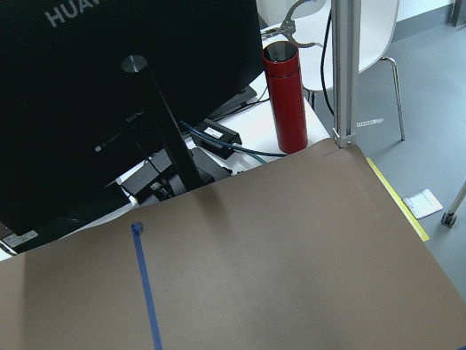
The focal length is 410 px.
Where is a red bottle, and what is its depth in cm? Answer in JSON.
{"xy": [280, 58], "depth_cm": 71.0}
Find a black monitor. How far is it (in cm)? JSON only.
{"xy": [72, 137], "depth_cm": 59.6}
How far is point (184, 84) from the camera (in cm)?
67.5
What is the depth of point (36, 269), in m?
0.646
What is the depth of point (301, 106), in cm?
76.7
